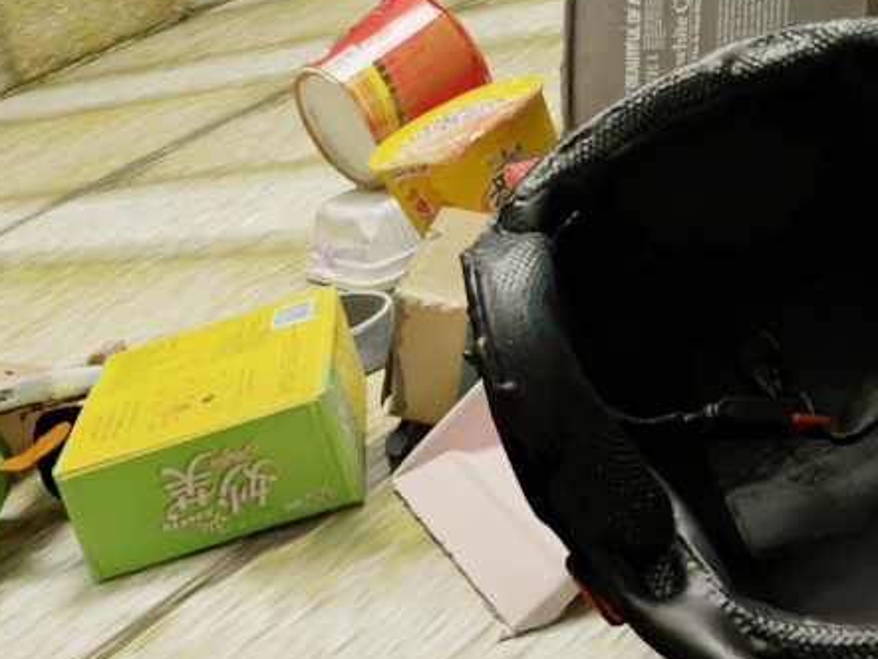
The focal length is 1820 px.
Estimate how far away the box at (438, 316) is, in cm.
107.4
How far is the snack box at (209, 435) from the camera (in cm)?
106.7
